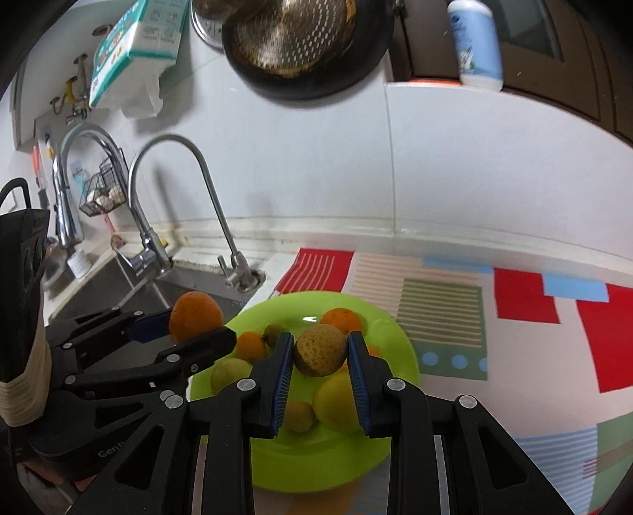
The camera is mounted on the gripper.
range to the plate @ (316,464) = 144 millimetres
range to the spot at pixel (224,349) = 138 millimetres
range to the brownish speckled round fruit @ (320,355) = 106 millimetres
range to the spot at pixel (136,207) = 395 millimetres
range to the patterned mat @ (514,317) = 222 millimetres
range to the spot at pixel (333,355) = 107 millimetres
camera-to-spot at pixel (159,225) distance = 557 millimetres
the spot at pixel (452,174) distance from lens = 253 millimetres
